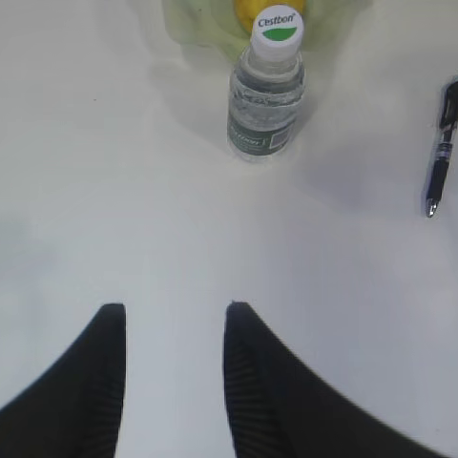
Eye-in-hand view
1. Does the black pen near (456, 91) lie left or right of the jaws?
Right.
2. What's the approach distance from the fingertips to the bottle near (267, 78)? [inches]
9.4 inches.
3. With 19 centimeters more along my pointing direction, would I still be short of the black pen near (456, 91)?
Yes.
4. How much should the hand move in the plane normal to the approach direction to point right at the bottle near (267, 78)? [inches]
2.7 inches right, 1.7 inches up.
